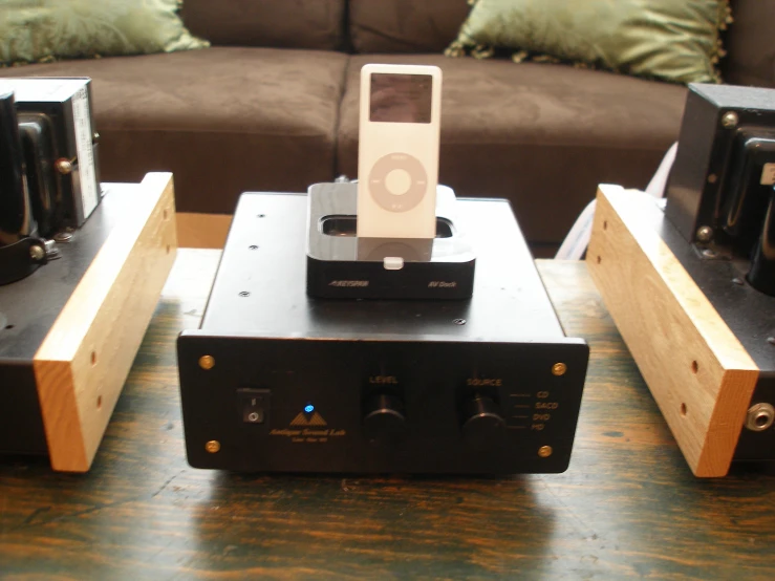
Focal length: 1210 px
Please tell me the depth of the wooden block near 104,326 as seen from the camera. Use a full sentence.
The depth at the wooden block near 104,326 is 58.5 cm.
Would you say the black amplifier near 375,363 sits under 100 cm away from the camera? True or false?
true
In this photo, does the ipod screen near 401,98 lie less than 100 cm from the point the shot was taken from? True or false?
true
Camera distance of the antique sound lab logo near 308,429? Use a full sentence.
Measured from the camera, the antique sound lab logo near 308,429 is 55.7 cm away.
